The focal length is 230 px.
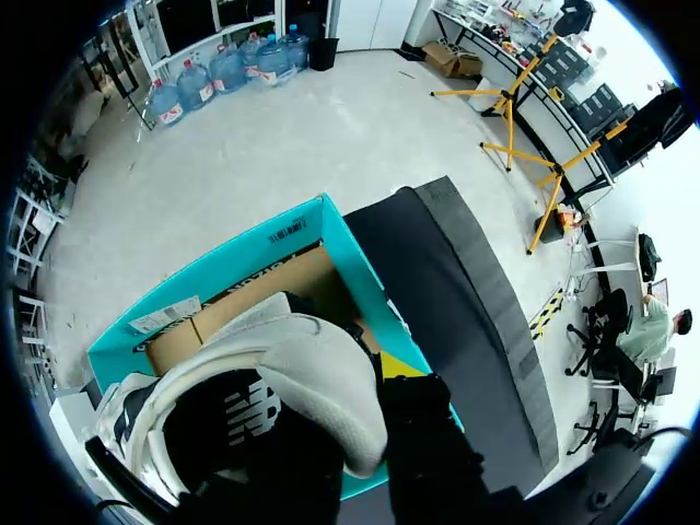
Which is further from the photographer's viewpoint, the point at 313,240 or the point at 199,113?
the point at 199,113

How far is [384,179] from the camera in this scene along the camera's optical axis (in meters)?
1.295

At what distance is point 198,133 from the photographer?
1.144 meters

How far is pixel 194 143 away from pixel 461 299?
1863mm

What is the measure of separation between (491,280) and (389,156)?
1.201 m

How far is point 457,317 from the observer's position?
1.207ft

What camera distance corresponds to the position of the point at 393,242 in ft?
1.229

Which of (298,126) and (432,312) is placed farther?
(298,126)

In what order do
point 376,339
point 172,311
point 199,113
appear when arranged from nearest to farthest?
point 172,311 < point 376,339 < point 199,113

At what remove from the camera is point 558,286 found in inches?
55.27

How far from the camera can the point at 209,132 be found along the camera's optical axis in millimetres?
1161

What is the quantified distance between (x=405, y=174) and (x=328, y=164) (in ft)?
1.549

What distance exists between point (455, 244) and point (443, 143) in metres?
1.431

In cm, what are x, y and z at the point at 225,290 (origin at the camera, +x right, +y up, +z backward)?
(-19.5, -2.9, -27.6)

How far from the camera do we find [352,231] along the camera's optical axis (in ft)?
1.206

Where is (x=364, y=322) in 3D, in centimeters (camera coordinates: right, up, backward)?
(-0.2, -7.7, -33.1)

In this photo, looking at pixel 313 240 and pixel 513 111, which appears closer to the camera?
pixel 313 240

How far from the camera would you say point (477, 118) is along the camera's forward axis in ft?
5.309

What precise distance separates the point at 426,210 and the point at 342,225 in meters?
0.249

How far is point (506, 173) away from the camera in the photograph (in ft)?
4.958

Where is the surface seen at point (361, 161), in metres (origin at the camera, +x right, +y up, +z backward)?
(-0.029, 0.660, -1.297)

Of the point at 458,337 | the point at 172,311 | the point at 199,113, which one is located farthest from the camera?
the point at 199,113

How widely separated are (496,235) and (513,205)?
0.381m
